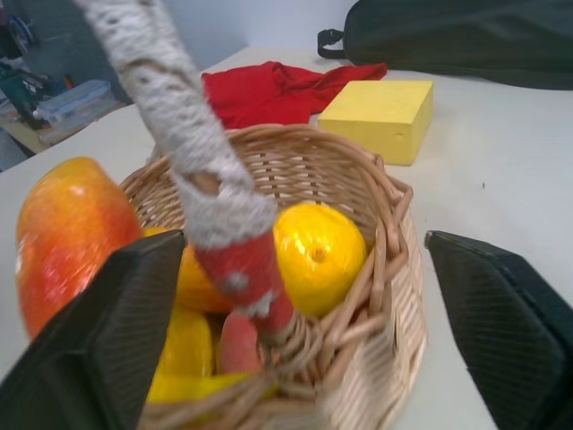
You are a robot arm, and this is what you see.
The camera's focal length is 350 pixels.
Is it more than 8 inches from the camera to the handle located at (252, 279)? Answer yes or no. No.
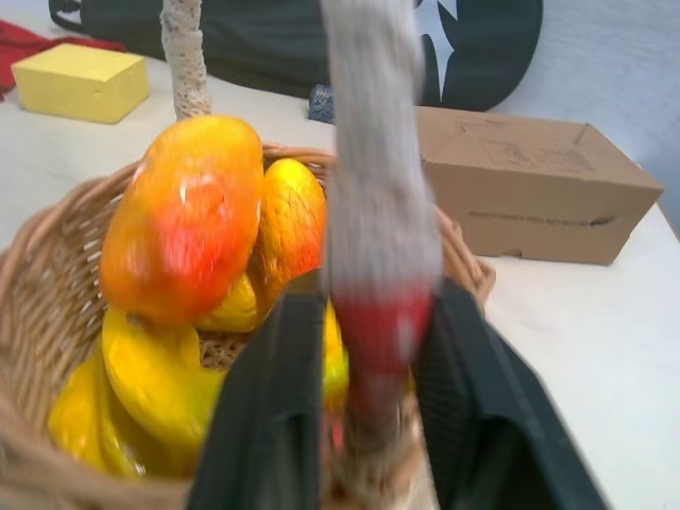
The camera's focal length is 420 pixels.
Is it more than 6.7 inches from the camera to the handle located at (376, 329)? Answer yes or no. No.
